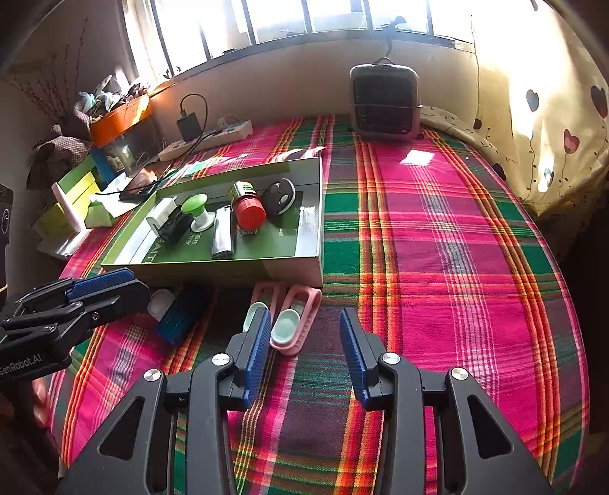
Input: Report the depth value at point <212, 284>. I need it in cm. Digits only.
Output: 18.6
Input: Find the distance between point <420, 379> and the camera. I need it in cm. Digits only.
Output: 6.4
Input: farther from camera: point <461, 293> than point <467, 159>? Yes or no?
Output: No
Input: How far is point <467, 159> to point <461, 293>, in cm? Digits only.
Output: 26.4
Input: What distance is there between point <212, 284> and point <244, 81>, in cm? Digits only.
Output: 55.0
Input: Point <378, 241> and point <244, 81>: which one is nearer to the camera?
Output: point <378, 241>
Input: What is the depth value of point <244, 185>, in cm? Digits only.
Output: 23.7
